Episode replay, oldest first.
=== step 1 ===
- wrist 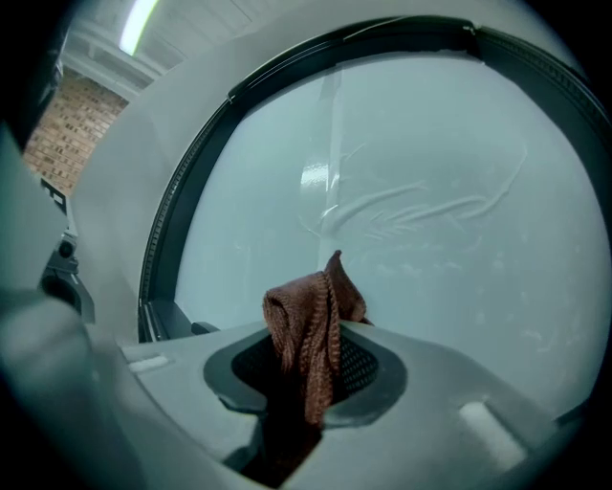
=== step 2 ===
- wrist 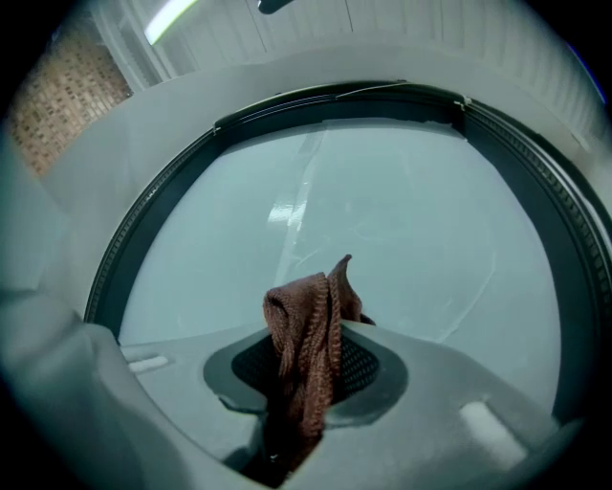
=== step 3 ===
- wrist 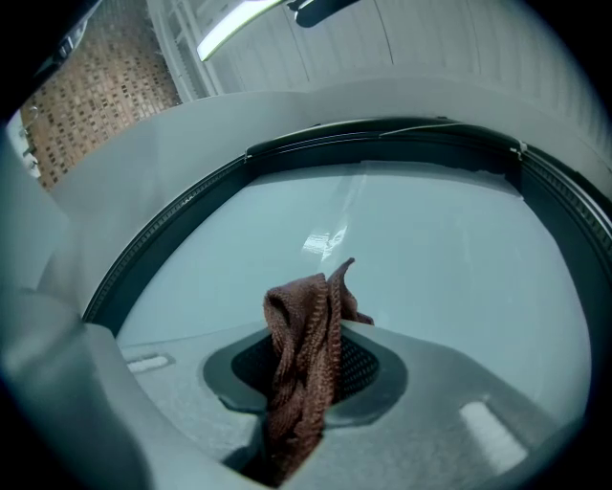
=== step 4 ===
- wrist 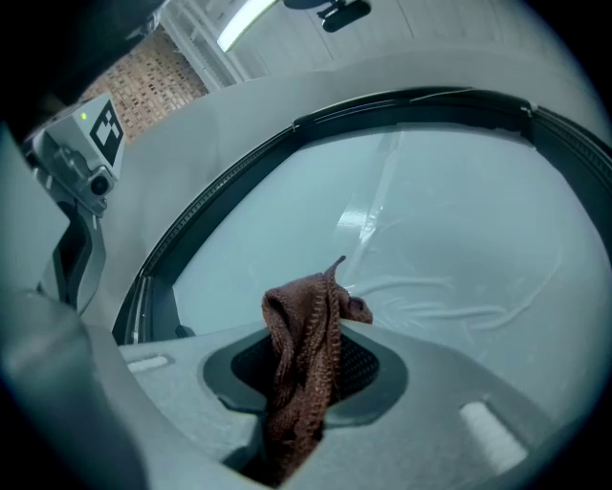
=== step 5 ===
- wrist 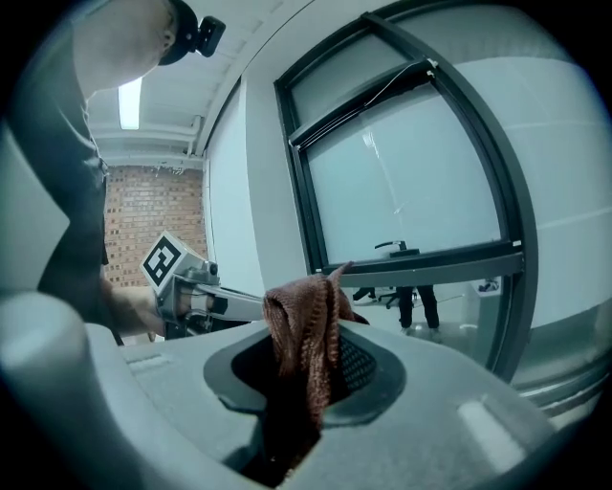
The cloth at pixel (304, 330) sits 7.8 cm from the camera.
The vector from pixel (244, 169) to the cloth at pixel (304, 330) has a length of 78.9 cm.
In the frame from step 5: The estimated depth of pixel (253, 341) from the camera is 6.4 cm.
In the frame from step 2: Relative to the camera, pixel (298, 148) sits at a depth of 30.2 cm.
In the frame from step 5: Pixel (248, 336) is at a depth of 6.6 cm.
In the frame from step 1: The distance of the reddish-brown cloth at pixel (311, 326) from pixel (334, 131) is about 22.5 cm.
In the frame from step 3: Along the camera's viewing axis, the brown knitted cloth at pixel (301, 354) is 6.9 cm out.
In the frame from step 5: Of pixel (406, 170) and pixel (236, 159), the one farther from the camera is pixel (236, 159).
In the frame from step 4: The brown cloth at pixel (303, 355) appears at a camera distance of 7.1 cm.
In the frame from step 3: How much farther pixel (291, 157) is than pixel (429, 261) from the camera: 29.4 cm.
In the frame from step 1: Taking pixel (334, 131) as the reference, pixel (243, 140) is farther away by 15.5 cm.
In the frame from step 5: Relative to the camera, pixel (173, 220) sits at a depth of 139.1 cm.
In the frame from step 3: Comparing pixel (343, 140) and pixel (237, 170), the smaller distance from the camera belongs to pixel (343, 140).
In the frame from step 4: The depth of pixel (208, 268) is 26.4 cm.
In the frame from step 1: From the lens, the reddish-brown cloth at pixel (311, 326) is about 7.5 cm away.
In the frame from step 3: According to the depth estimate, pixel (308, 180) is 35.3 cm from the camera.
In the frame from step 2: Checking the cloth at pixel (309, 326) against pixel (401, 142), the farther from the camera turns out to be pixel (401, 142).
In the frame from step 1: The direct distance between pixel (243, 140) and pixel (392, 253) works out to 43.6 cm.
